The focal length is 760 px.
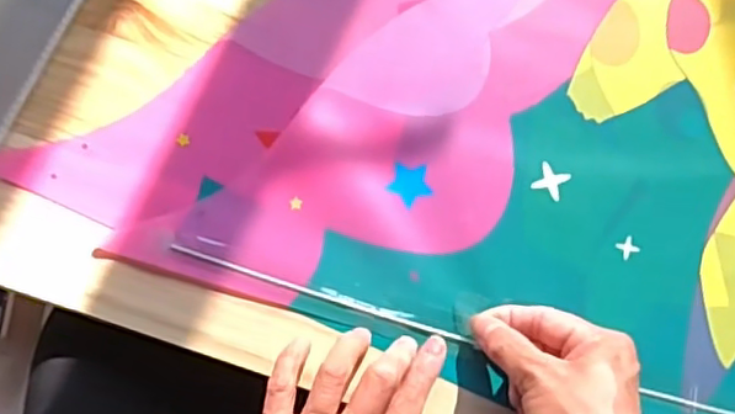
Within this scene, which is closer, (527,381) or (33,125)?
(527,381)

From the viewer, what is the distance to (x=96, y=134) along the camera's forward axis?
463 mm

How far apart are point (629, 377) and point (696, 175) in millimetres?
154

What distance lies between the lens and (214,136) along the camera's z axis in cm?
46.0

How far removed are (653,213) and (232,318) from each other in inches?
10.00

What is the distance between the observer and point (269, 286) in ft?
1.44

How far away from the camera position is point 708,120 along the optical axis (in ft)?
1.50

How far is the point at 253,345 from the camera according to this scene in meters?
0.42

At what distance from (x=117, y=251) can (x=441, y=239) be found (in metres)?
0.19

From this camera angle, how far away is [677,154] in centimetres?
45.3

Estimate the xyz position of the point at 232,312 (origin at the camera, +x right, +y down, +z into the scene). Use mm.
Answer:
(-76, 60, 429)

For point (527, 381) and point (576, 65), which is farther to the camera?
point (576, 65)

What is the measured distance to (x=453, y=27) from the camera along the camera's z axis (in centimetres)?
47.3

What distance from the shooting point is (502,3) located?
0.48 meters

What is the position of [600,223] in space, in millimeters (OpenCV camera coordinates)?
(138, 10, 443)

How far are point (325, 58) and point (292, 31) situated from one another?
0.03m

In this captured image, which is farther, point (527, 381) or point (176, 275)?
point (176, 275)

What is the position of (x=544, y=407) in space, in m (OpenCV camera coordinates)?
(0.083, 0.094, 0.347)

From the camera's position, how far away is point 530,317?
0.41 meters

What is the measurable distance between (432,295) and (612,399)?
0.13 m

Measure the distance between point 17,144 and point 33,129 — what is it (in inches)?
0.50
